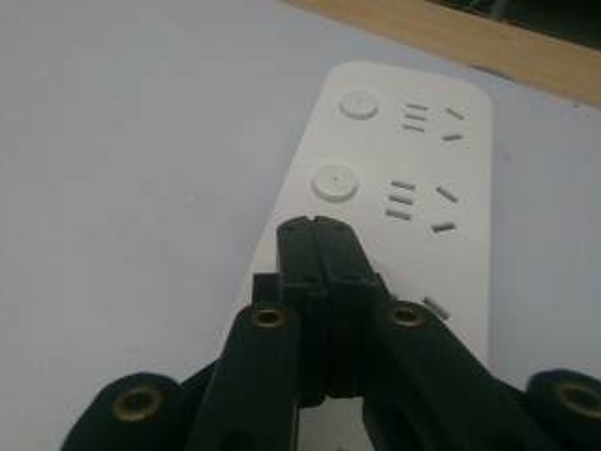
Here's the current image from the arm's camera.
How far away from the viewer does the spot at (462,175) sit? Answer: approx. 14.4 centimeters
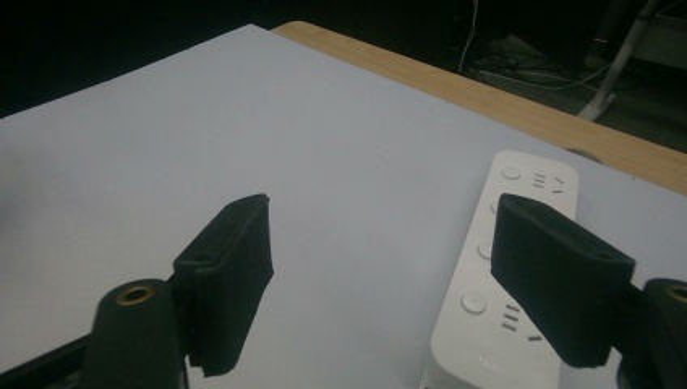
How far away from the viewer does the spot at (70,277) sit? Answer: approx. 27.3 centimeters
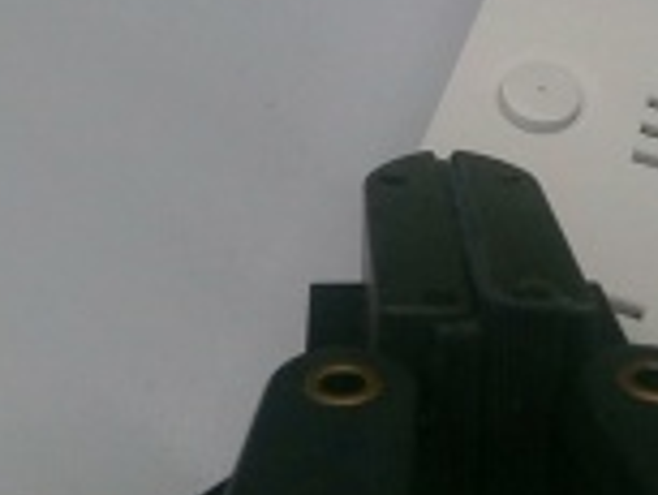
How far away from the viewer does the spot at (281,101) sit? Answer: approx. 20.3 centimeters
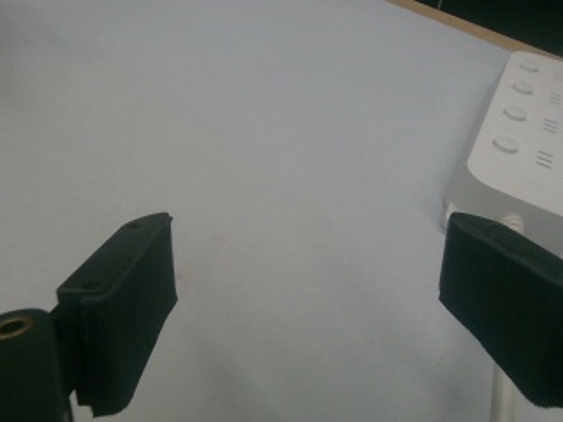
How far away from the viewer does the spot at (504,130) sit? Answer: approx. 24.0 centimeters
